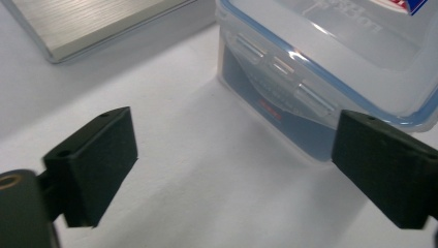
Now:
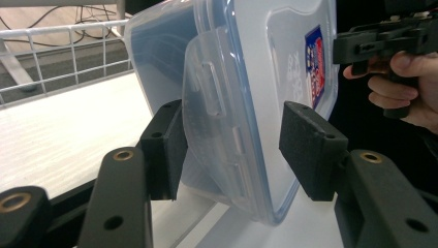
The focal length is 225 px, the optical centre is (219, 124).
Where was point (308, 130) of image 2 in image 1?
on the gripper
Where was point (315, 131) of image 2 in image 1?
on the gripper
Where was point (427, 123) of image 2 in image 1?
out of view
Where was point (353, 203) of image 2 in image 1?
on the gripper
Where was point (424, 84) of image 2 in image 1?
out of view
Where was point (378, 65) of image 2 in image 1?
out of view
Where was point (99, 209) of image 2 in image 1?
on the gripper
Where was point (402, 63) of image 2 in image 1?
out of view
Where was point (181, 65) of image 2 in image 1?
out of view
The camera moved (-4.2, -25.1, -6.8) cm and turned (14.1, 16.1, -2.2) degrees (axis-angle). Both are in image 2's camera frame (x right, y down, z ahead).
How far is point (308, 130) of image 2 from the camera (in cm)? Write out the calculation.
Same point in image 1: it moves with the camera, so can't triangulate
Estimated depth ≈ 9.0 cm
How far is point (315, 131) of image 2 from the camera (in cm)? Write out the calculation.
Same point in image 1: it moves with the camera, so can't triangulate
Estimated depth ≈ 8.5 cm
